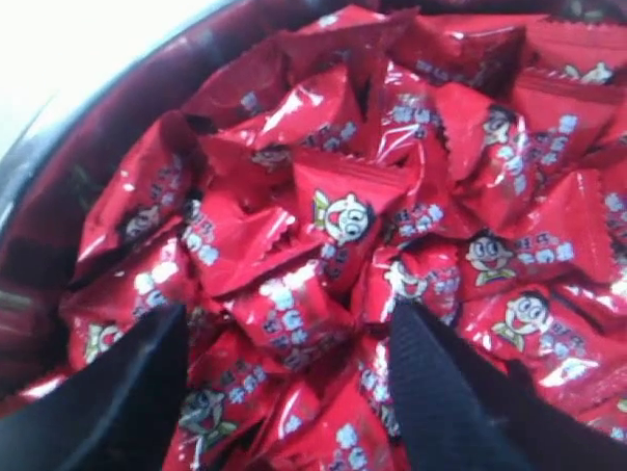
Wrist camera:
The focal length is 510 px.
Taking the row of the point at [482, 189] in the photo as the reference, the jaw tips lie below it.
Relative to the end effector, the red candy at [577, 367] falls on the right.
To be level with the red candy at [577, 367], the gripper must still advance 0.006m.
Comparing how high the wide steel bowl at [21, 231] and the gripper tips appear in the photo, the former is higher.
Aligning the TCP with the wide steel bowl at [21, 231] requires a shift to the left.
